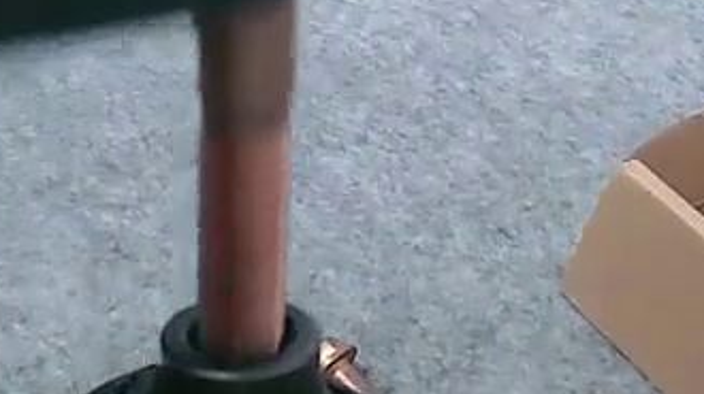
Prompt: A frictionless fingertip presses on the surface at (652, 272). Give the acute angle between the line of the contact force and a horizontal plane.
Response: ~2 degrees

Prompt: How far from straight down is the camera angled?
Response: ~45 degrees

